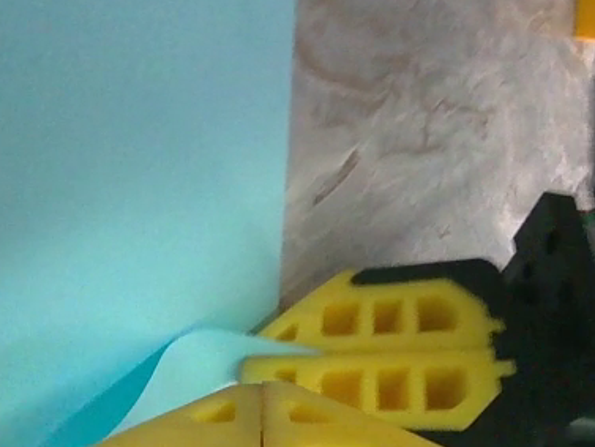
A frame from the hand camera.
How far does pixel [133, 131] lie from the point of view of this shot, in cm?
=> 12.1
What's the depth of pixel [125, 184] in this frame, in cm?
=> 12.3
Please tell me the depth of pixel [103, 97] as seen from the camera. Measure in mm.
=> 113
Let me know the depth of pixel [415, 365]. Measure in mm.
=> 150
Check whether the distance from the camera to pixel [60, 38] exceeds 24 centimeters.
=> no
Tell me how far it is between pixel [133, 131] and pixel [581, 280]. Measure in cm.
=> 11.3
